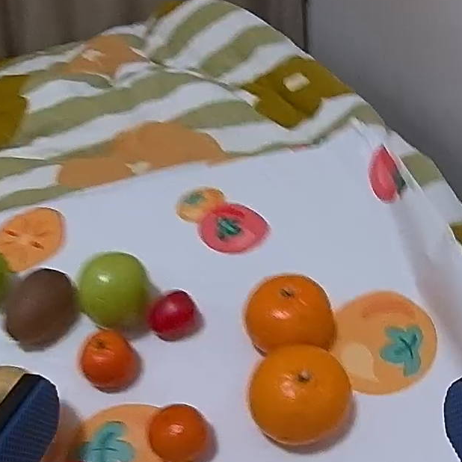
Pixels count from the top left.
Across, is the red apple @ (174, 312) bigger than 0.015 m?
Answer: yes
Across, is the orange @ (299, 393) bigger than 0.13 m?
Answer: no
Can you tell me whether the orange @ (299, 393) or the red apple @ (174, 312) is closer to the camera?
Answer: the orange
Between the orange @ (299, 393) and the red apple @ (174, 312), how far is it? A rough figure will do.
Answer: approx. 11 cm
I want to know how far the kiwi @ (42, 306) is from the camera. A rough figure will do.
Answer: approx. 31 cm
